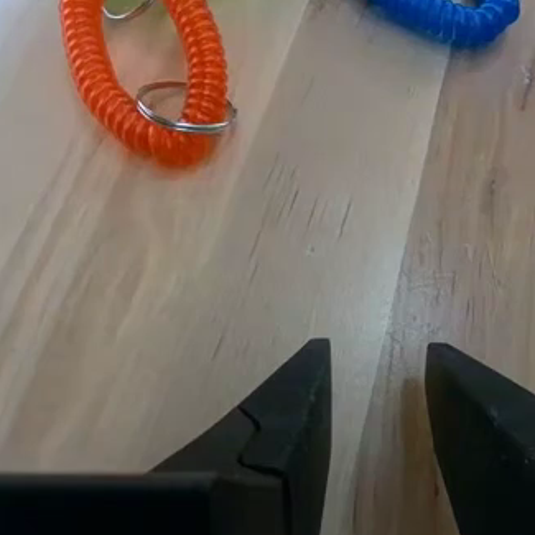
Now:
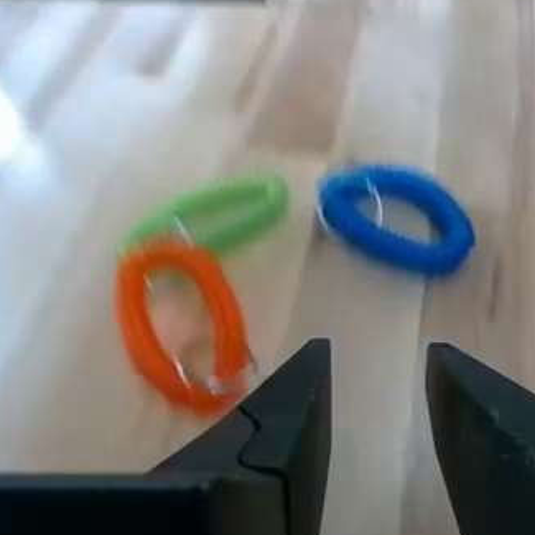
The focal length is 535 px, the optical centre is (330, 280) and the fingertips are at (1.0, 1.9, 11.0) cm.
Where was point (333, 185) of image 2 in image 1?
out of view
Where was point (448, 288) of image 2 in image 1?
[477, 65]
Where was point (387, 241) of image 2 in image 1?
out of view
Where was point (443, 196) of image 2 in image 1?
out of view
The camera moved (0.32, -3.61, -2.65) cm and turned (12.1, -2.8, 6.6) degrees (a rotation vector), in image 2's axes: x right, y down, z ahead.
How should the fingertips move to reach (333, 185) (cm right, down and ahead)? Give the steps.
Same point in image 1: out of view, so can't triangulate
Depth ≈ 20.5 cm
Right of the camera = (x - centre x) * depth / focal length = (333 - 330) * 20.5 / 535 = 0.1 cm
Down from the camera = (y - centre y) * depth / focal length = (185 - 280) * 20.5 / 535 = -3.6 cm
Offset = (right, down, depth) - fingertips = (0.1, -3.6, 20.5) - (1.0, 1.9, 11.0) = (-0.9, -5.5, 9.5) cm
If I closed now, would that point be between the fingertips? no
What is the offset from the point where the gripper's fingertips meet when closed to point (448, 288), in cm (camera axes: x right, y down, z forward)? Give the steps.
Same point in image 1: (477, 65)
Lens distortion: small
Corrected for the turn = (477, 65) rotated by (-12.1, 2.8, -6.6) degrees = (477, 170)
Disparity in y = 170 - 288 = -118 px
Pixels from centre = 170 - 280 = -110 px
Depth = (focal length * move down - pixels from centre * move ahead) / disparity = (535 * (-3.61) - (-110) * (-2.65)) / (-118) = (-1931.35 - 291.5) / (-118) = -2222.85 / (-118) = 18.8 cm
Right of the camera = (x - centre x) * depth / focal length = (448 - 330) * 18.8 / 535 = 4.1 cm
Down from the camera = (y - centre y) * depth / focal length = (288 - 280) * 18.8 / 535 = 0.3 cm
Offset = (right, down, depth) - fingertips = (4.1, 0.3, 18.8) - (1.0, 1.9, 11.0) = (3.1, -1.6, 7.8) cm
If I closed now, would that point be between the fingertips? no
